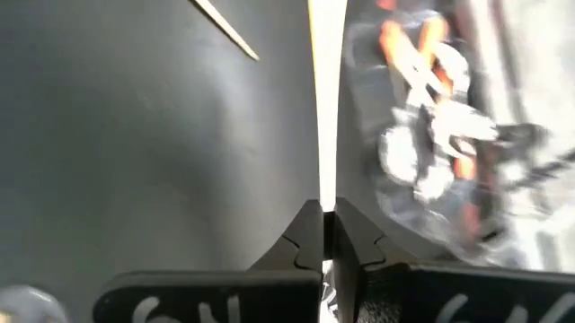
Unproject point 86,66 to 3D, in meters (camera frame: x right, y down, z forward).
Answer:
(-0.166, -0.078, 0.234)

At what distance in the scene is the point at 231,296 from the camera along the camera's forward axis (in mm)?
35

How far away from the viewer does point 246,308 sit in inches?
1.41

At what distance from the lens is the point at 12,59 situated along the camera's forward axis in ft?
0.71

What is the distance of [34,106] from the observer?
223 mm

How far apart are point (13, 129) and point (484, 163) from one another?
47.9 centimetres

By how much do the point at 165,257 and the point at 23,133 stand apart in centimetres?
14.7

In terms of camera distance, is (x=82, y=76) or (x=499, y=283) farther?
(x=82, y=76)

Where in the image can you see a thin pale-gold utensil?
(321, 107)

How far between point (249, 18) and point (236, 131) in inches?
4.25

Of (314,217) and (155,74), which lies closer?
(314,217)

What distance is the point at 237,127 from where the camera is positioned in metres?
0.28

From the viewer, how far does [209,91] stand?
0.875 ft

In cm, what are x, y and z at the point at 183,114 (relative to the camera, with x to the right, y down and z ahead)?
(-9.6, -4.3, 26.0)

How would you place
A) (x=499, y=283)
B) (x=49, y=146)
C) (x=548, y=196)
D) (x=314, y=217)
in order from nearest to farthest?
(x=499, y=283)
(x=314, y=217)
(x=49, y=146)
(x=548, y=196)

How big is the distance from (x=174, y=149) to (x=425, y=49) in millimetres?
293

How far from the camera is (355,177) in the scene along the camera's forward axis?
0.32 metres

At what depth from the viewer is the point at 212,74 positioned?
0.27 meters
